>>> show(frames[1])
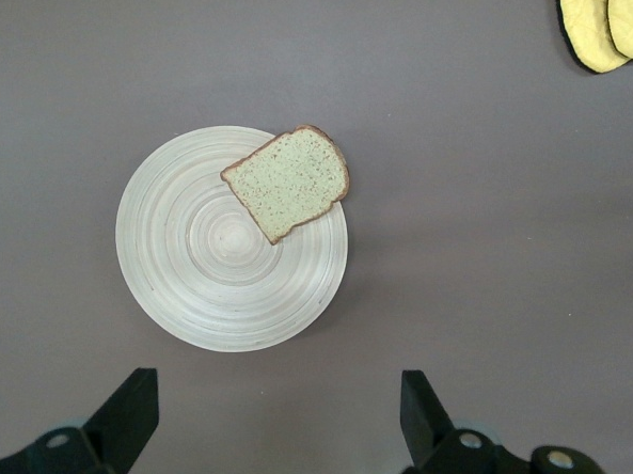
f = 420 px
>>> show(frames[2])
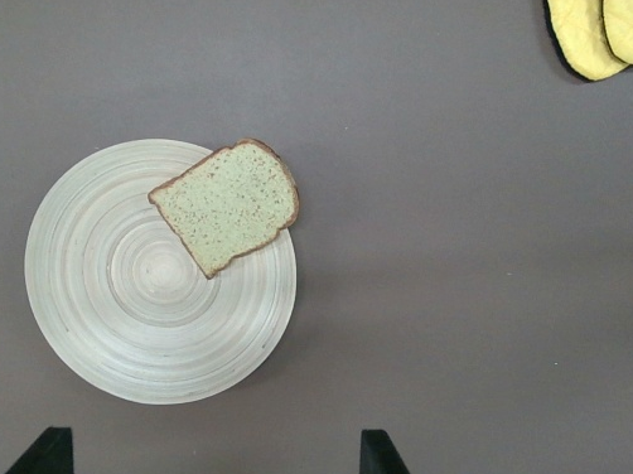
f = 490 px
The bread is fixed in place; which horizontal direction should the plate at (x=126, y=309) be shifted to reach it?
right
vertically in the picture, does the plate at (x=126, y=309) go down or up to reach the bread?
up
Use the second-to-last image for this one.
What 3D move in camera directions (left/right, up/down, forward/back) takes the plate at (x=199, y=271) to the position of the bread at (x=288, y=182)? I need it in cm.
right 12.6cm, then up 11.6cm, then back 6.2cm
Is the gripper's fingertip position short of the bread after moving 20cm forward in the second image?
yes
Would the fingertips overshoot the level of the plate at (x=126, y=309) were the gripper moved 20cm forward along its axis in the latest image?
no
